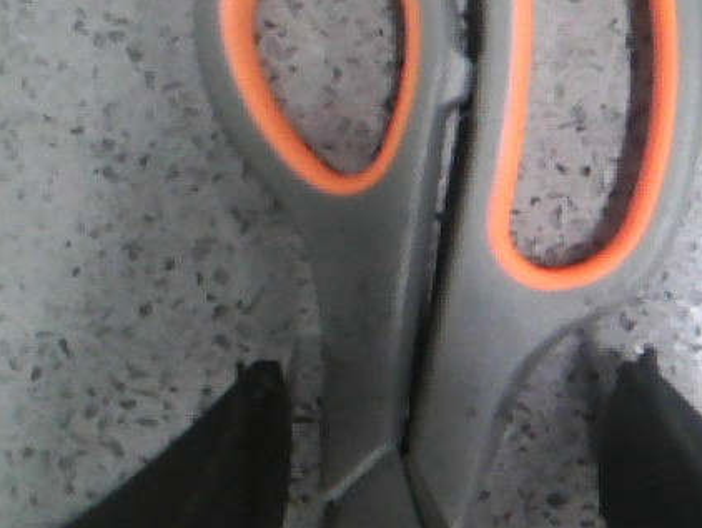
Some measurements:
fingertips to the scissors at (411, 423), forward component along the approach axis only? Approximately 0.5 centimeters.
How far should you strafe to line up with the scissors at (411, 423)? Close to 0.6 centimeters to the left.
